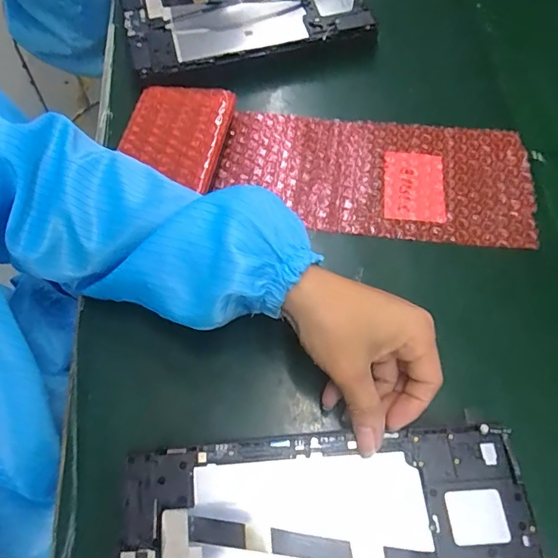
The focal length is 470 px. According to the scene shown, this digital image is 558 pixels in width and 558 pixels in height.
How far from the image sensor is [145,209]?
30.7 centimetres

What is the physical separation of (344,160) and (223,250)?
190 millimetres

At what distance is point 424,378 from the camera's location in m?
0.292

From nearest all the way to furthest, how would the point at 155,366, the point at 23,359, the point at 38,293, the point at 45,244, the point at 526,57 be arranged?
1. the point at 23,359
2. the point at 45,244
3. the point at 155,366
4. the point at 38,293
5. the point at 526,57

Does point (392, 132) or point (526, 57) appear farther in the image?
point (526, 57)

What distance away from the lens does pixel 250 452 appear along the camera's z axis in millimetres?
295

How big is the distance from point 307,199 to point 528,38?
1.133 feet

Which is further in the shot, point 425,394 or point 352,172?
point 352,172

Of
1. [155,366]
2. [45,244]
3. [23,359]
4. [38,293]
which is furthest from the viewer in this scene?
[38,293]

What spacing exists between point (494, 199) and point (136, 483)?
348 millimetres

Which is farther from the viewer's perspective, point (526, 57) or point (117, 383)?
point (526, 57)

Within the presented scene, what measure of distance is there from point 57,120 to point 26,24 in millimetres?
730

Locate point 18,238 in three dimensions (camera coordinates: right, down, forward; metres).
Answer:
(-0.175, -0.027, 0.307)

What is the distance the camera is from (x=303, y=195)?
1.331 ft

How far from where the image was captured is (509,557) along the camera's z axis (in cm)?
27.1

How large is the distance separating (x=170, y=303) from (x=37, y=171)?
0.132 meters

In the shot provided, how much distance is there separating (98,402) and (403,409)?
8.24 inches

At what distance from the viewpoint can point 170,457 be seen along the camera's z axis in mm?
292

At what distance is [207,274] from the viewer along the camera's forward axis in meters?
0.285

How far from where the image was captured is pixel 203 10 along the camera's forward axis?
0.477 meters

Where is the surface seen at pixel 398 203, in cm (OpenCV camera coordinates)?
(9.8, -6.3, 40.2)

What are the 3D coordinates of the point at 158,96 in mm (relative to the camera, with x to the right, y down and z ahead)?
(-112, -169, 434)

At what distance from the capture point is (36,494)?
0.330 meters
